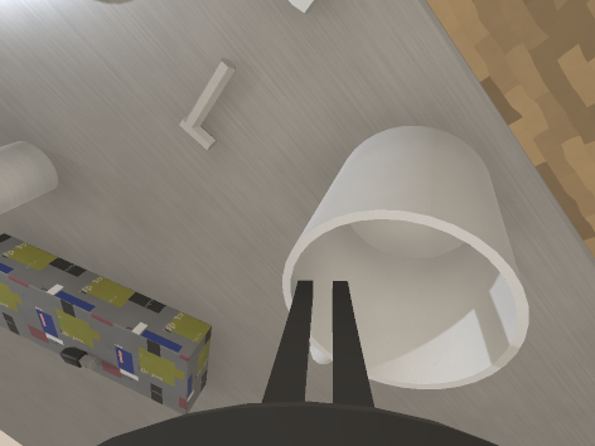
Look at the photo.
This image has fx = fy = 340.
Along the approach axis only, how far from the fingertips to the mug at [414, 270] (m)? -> approximately 0.053 meters
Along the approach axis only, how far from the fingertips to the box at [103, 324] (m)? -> approximately 0.108 meters
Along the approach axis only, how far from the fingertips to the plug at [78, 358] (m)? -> approximately 0.118 meters
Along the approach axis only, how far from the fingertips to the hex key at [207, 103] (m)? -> approximately 0.078 meters
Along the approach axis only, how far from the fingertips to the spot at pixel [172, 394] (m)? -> approximately 0.108 meters
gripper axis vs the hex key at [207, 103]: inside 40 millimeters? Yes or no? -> no
